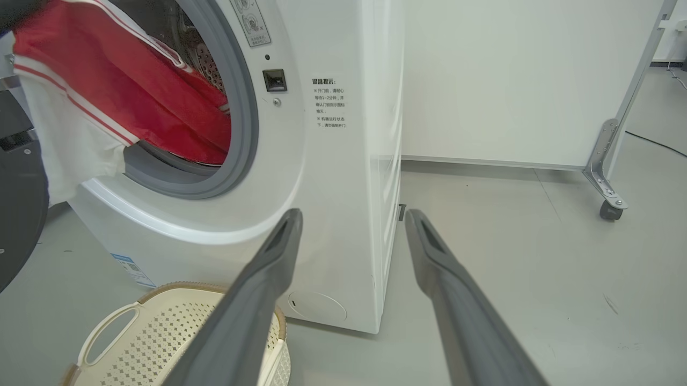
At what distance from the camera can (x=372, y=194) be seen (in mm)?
303

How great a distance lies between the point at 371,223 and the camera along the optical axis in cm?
32.4

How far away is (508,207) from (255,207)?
0.727 meters

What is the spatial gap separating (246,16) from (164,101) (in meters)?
0.196

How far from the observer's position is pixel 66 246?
2.627 ft

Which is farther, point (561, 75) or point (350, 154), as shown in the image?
point (561, 75)

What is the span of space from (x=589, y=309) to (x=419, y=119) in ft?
2.006

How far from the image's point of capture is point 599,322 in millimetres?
482

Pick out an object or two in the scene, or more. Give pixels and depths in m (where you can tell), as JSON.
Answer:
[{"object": "white panel", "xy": [510, 81], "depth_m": 0.675}, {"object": "dark cable", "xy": [649, 140]}, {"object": "caster", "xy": [609, 210], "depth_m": 0.668}]

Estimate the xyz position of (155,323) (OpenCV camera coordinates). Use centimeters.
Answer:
(-32.9, 19.9, 45.6)

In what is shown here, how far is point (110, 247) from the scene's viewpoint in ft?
1.728

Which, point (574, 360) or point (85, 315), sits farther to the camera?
point (85, 315)

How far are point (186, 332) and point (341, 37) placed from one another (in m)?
0.561

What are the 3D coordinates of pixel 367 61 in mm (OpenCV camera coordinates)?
(20, -125, 224)

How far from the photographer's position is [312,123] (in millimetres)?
259

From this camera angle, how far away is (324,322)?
0.499 meters

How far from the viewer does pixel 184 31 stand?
0.605 m
